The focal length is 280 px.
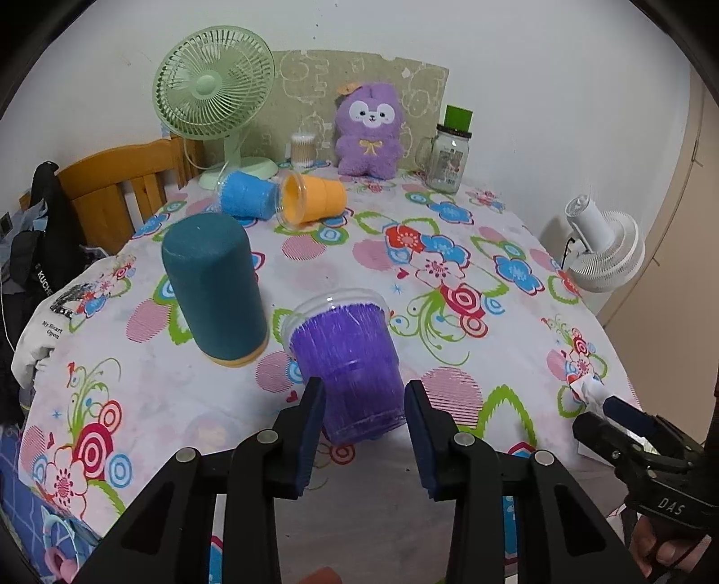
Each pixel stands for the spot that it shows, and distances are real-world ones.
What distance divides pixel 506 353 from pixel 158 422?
30.6 centimetres

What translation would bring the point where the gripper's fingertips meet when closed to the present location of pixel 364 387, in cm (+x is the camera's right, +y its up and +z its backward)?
(0.2, -0.2, -0.2)

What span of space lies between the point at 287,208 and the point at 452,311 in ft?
0.843

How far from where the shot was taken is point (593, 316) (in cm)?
29.7

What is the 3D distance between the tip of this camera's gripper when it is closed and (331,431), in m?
0.033

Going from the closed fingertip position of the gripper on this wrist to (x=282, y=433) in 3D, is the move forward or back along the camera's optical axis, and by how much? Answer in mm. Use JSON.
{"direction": "back", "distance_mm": 50}

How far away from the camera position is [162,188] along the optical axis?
54.3cm

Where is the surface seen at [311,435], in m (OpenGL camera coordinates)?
(-0.017, -0.042, -0.087)

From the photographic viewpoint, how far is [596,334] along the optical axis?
27.0 cm

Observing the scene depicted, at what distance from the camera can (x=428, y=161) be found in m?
0.485

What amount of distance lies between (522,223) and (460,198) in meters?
0.141

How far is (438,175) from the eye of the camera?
485mm

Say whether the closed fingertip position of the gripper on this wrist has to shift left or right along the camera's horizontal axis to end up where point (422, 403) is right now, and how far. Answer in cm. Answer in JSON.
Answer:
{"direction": "right", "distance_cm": 2.3}

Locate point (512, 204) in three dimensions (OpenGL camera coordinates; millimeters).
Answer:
(437, 315, -671)

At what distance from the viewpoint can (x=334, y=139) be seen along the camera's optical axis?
0.543 meters

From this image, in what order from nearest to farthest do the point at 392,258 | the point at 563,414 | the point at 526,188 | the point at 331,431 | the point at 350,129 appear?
the point at 331,431 → the point at 563,414 → the point at 392,258 → the point at 350,129 → the point at 526,188

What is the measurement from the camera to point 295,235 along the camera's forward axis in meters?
0.336

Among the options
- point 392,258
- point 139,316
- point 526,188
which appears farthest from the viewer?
point 526,188

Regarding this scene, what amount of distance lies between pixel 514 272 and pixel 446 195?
0.827 feet

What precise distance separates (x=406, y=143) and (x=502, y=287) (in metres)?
0.450

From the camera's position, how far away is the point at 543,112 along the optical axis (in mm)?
455

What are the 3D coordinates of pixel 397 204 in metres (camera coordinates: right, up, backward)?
(0.059, 0.183, -0.437)

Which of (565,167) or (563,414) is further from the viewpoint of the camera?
(565,167)

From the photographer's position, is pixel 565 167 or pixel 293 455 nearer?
pixel 293 455

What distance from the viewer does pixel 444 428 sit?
0.274ft

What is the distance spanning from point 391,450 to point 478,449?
114mm

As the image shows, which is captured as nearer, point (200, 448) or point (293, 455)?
point (293, 455)
